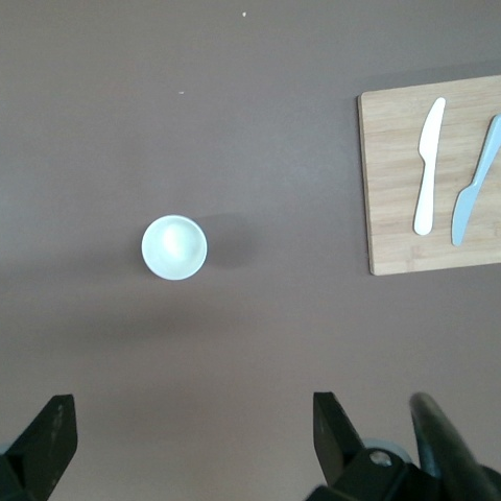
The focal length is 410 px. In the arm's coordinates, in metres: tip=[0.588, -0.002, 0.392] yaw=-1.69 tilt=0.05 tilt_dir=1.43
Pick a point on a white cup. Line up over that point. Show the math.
White cup: pixel (172, 242)
Going straight down, the gripper lands at: (225, 262)
Error right in the picture ≈ -0.061 m
Error up in the picture ≈ 0.034 m
Picture right, in the arm's axes = (cos(yaw), sin(yaw)) = (cos(-1.69), sin(-1.69)) = (-0.119, -0.993)
Picture up, in the arm's axes = (-sin(yaw), cos(yaw)) = (0.993, -0.119)
Move = error right * picture right + error up * picture up = -0.061 * (-0.119, -0.993) + 0.034 * (0.993, -0.119) = (0.041, 0.057) m
New position = tip + move = (0.588, -0.002) + (0.041, 0.057) = (0.629, 0.055) m
Distance to move = sqrt(0.041^2 + 0.057^2) = 0.070 m
Lined up before the move (within 0.02 m)? 0.070 >= 0.02, so no
